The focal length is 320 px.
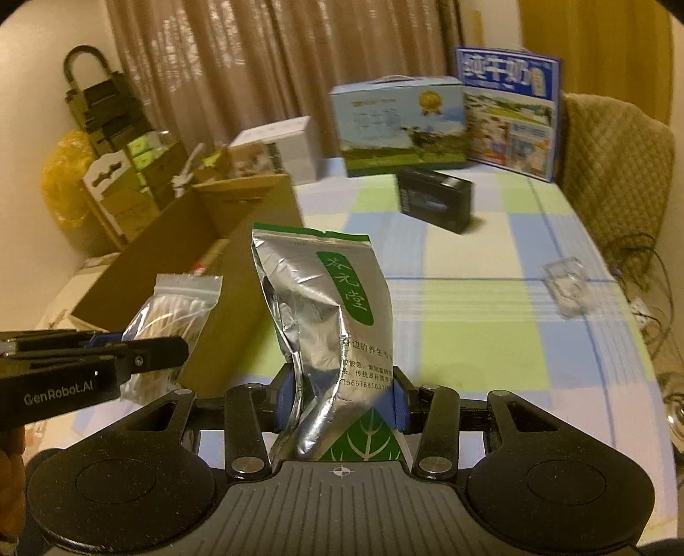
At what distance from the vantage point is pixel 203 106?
143.1 centimetres

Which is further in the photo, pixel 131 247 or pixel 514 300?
pixel 131 247

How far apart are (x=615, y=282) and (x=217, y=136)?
6.190 ft

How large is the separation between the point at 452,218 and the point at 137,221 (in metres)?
1.24

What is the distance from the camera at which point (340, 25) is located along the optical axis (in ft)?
3.54

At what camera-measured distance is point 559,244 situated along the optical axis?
42.0 cm

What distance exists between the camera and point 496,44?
60.2cm

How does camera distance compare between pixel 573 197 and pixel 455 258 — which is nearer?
pixel 455 258

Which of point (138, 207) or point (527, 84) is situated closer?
point (527, 84)

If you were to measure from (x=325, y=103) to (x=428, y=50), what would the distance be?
23.08 inches

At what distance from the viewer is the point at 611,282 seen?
347mm

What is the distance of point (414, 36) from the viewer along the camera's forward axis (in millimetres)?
1056

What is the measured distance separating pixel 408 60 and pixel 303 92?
529 millimetres

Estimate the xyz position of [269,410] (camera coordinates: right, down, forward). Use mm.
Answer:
(-22, 35, 91)

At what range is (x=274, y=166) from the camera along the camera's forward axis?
26.13 inches

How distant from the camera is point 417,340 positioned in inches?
14.13

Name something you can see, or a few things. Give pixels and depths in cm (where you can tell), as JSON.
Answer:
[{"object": "small clear plastic case", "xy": [564, 287]}, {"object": "quilted chair", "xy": [616, 171]}, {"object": "green label", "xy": [348, 288], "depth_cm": 12.5}]

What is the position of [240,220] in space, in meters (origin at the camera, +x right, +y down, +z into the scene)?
(-0.183, -0.134, 0.545)
